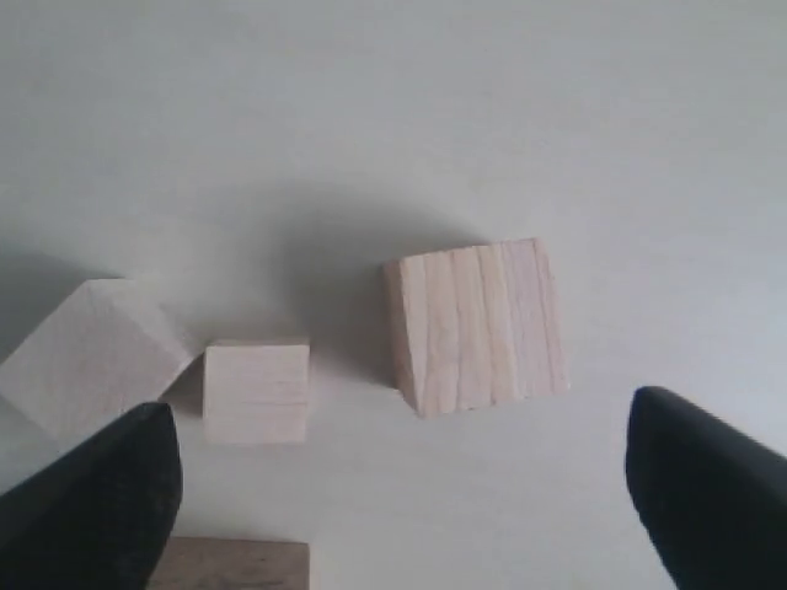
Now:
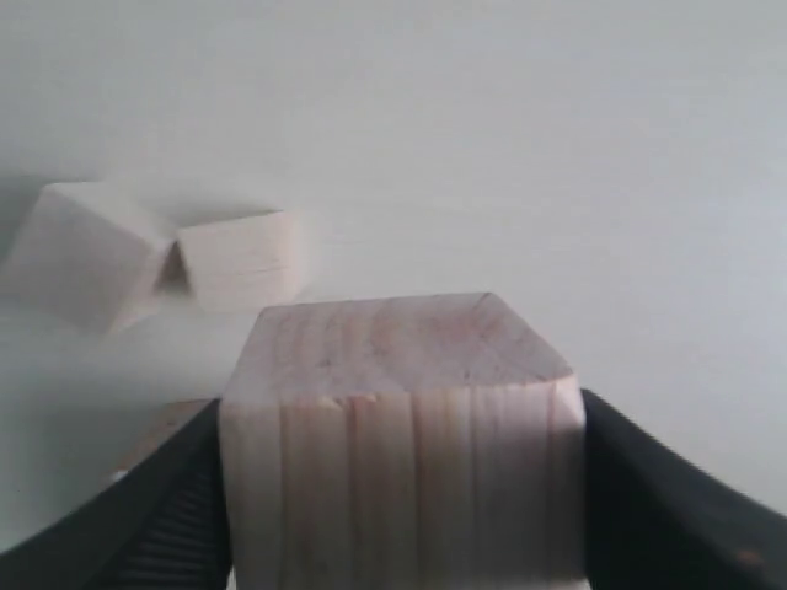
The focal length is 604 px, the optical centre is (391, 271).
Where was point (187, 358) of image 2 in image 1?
hidden
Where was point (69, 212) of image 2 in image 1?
[99, 314]
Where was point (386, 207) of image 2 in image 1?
hidden
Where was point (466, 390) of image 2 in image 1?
out of view
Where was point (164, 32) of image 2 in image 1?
[224, 148]
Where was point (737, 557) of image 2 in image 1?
on the gripper
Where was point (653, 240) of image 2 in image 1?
hidden
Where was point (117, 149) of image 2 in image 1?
[146, 249]
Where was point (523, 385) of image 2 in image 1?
out of view
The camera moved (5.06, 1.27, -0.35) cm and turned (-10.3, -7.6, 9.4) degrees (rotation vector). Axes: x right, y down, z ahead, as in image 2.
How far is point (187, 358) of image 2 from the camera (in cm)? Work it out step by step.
Same point in image 1: hidden, so can't triangulate
Estimated depth ≈ 30.8 cm
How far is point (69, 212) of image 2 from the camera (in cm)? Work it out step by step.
Same point in image 1: (99, 314)
Lens distortion: small
With the camera's turn undone = (99, 314) rotated by (10.3, 7.6, -9.4) degrees = (194, 244)
Disparity in x = 194 − 69 = 125 px
Pixels from centre = 194 − 391 = -197 px
Depth = (focal length × move right − pixels from centre × move ahead) ÷ disparity = (604 × 5.06 − (-197) × (-0.35)) ÷ 125 = (3056.24 − 68.95) ÷ 125 = 2987.29 ÷ 125 = 23.9 cm
